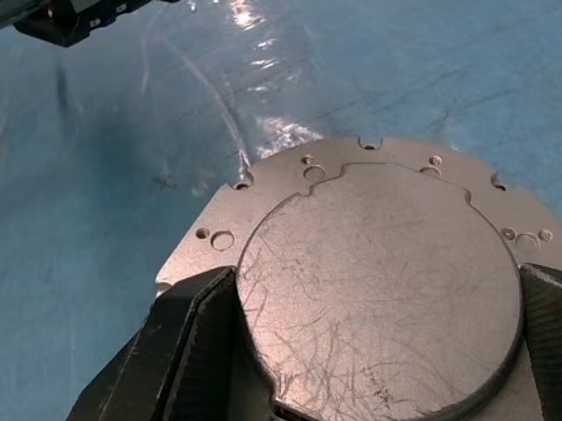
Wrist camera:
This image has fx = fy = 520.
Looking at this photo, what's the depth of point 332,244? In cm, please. Its depth is about 10.0 centimeters.
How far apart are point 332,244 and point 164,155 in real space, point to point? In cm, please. Estimated: 13.2 centimeters.
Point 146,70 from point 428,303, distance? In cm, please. 21.0 centimeters or so.
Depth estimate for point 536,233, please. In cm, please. I'd estimate 10.3 centimeters.
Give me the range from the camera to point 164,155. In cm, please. The depth is 21.5 centimeters.
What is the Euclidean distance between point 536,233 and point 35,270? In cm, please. About 17.4 centimeters, straight-line.
